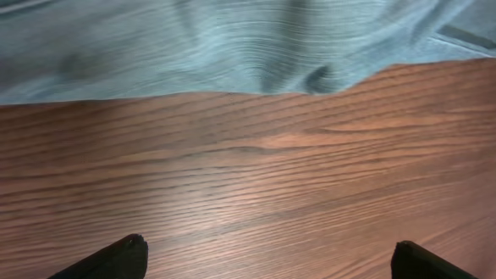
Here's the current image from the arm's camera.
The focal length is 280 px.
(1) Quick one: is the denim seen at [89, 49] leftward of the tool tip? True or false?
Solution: True.
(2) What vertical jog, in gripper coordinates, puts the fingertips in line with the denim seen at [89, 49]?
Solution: Move 0.057 metres up.
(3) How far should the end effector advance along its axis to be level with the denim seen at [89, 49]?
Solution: 0.091 metres in the pointing direction.
